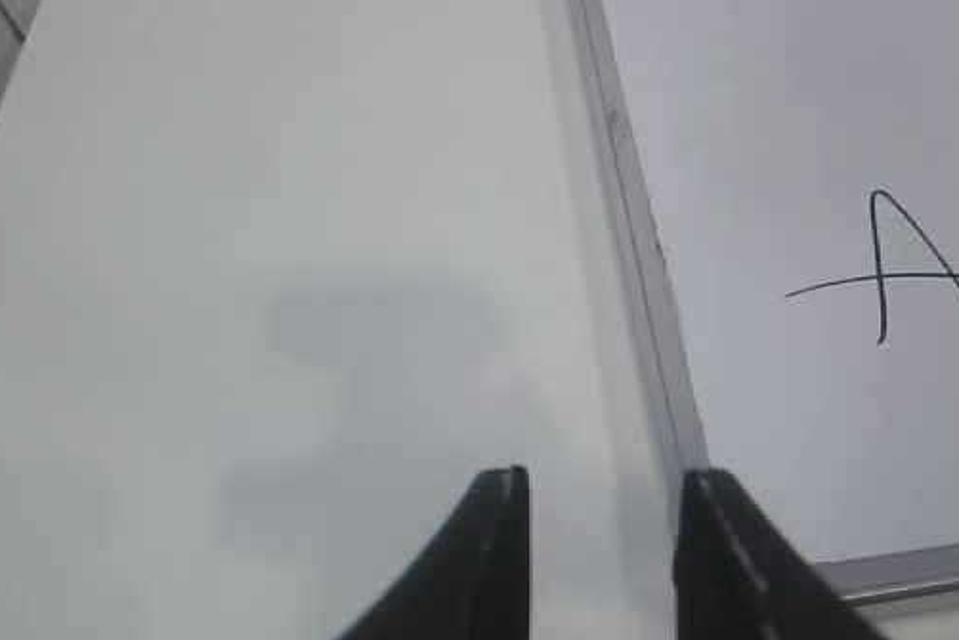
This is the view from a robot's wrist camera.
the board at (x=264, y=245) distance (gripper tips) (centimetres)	35
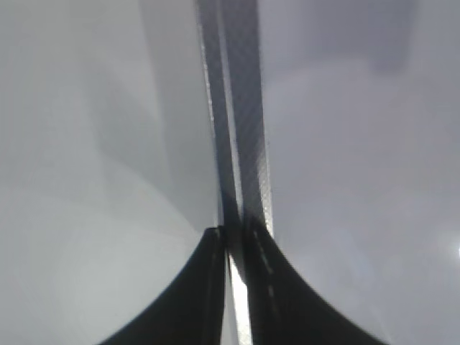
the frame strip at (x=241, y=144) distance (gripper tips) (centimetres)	4
